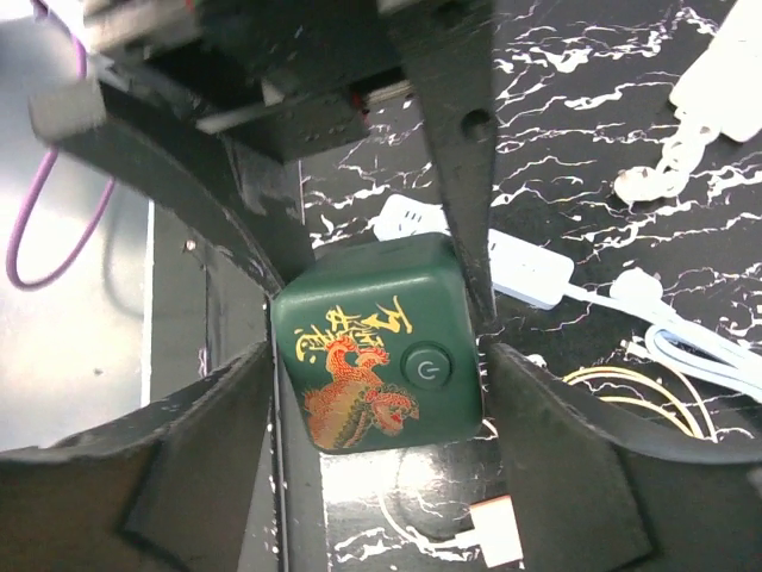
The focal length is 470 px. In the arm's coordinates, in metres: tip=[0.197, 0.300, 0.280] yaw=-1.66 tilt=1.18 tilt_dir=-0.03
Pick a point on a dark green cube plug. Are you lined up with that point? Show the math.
Dark green cube plug: at (374, 336)
Spot straight below the gripper: (380, 351)
Error right in the picture ≈ 0.001 m
Error up in the picture ≈ 0.001 m
Picture right, in the arm's axes = (cos(yaw), sin(yaw)) = (cos(-1.66), sin(-1.66)) = (-0.089, -0.996)
Picture up, in the arm's axes = (-sin(yaw), cos(yaw)) = (0.996, -0.089)
Move = error right × picture right + error up × picture up = 0.001 × (-0.089, -0.996) + 0.001 × (0.996, -0.089) = (0.001, -0.001) m
Goal = tip + move = (0.197, 0.300) + (0.001, -0.001) = (0.198, 0.299) m
Length of the move = √(0.001² + (-0.001)²) = 0.001 m
Lined up (within 0.02 m)? 0.001 < 0.02, so yes
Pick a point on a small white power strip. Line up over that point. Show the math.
Small white power strip: at (530, 273)
Spot straight below the gripper: (380, 351)
Error right in the picture ≈ 0.091 m
Error up in the picture ≈ 0.106 m
Picture right, in the arm's axes = (cos(yaw), sin(yaw)) = (cos(-1.66), sin(-1.66)) = (-0.089, -0.996)
Picture up, in the arm's axes = (-sin(yaw), cos(yaw)) = (0.996, -0.089)
Move = error right × picture right + error up × picture up = 0.091 × (-0.089, -0.996) + 0.106 × (0.996, -0.089) = (0.097, -0.100) m
Goal = tip + move = (0.197, 0.300) + (0.097, -0.100) = (0.294, 0.200) m
Length of the move = √(0.097² + (-0.100)²) = 0.139 m
Lined up before moving (within 0.02 m)? 0.139 ≥ 0.02, so no
